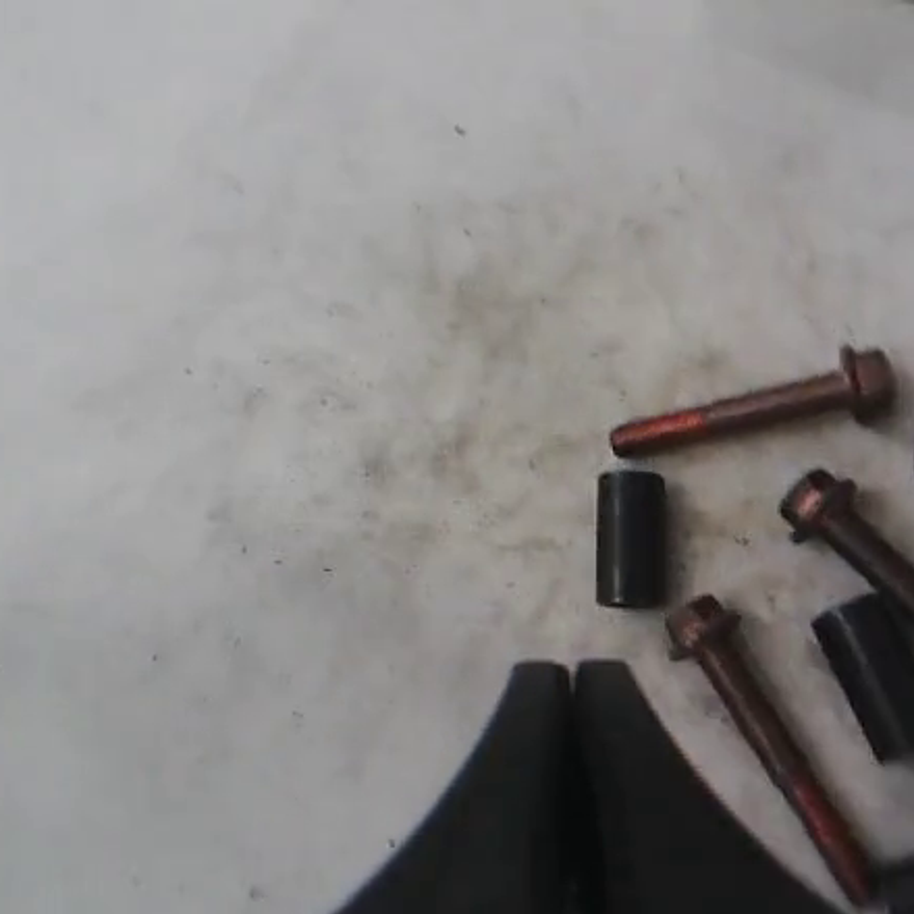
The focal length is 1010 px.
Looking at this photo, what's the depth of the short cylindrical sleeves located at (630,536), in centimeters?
Approximately 25.5 centimeters.
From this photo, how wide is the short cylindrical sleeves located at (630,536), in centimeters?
About 1.8 centimeters across.
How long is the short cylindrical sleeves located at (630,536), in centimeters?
Maybe 3.5 centimeters.
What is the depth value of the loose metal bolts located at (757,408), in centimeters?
It's 25.5 centimeters away.
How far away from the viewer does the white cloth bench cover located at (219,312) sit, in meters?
Approximately 0.348 meters.
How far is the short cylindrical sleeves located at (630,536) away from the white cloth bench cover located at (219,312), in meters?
approx 0.178 meters
